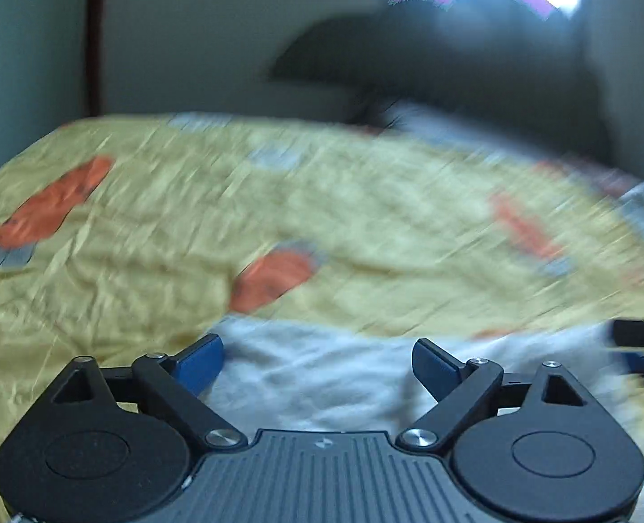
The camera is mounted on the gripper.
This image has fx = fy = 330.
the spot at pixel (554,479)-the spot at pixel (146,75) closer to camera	The spot at pixel (554,479)
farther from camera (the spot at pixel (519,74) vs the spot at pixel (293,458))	The spot at pixel (519,74)
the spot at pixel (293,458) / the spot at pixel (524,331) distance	9.4 in
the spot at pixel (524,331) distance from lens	8.9 in
